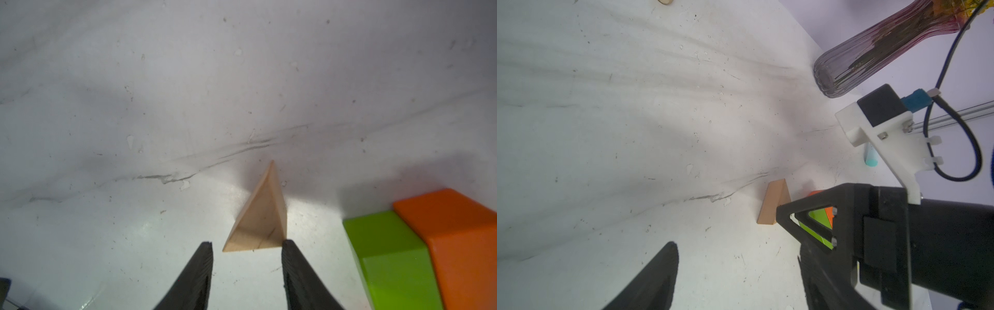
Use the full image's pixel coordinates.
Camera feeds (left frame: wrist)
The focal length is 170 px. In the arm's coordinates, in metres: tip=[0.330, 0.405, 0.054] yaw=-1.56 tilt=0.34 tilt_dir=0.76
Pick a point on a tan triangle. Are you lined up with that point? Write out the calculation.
Tan triangle: at (262, 214)
Spot straight below the gripper: (249, 242)
Offset right in the picture ≈ 0.007 m
Offset up in the picture ≈ 0.018 m
Picture right, in the arm's axes = (cos(yaw), sin(yaw)) = (cos(-1.56), sin(-1.56)) = (0.011, -1.000)
Picture up, in the arm's axes = (-sin(yaw), cos(yaw)) = (1.000, 0.011)
Move = offset right × picture right + offset up × picture up = 0.007 × (0.011, -1.000) + 0.018 × (1.000, 0.011) = (0.018, -0.007) m
Target = tip + move = (0.330, 0.405) + (0.018, -0.007) = (0.348, 0.398) m
Length of the move = √(0.018² + (-0.007)²) = 0.019 m
Lined up (within 0.02 m)? 0.019 < 0.02, so yes
